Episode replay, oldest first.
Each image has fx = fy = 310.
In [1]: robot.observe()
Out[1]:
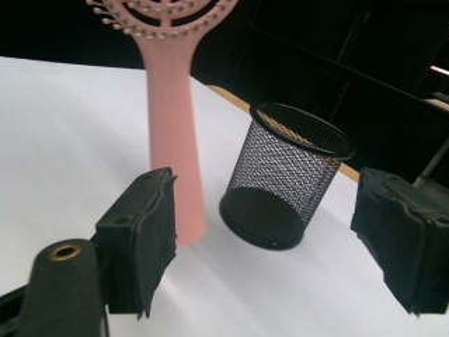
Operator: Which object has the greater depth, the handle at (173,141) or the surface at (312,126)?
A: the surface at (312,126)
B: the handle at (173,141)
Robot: A
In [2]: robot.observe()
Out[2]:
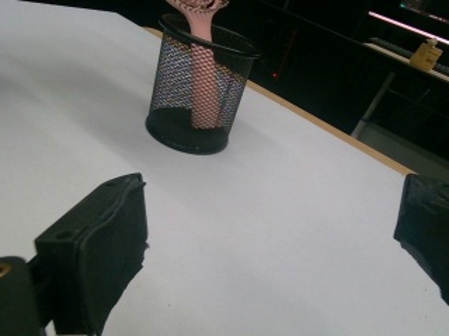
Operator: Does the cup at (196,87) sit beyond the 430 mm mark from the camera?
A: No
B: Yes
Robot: A
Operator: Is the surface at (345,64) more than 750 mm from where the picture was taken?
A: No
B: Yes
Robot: B
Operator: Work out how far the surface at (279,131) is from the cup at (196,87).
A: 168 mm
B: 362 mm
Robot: A
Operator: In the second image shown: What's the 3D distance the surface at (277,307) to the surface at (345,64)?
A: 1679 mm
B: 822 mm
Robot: A
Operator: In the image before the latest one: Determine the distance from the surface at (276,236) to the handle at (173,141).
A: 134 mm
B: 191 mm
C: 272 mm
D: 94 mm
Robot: A
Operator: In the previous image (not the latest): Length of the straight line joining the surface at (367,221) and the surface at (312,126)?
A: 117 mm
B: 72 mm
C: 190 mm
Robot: C
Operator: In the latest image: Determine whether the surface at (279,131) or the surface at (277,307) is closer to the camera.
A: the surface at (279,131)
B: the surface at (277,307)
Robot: B
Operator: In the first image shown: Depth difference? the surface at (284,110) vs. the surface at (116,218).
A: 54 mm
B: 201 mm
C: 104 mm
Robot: B
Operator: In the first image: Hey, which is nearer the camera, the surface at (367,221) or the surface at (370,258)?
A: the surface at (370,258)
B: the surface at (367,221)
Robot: B
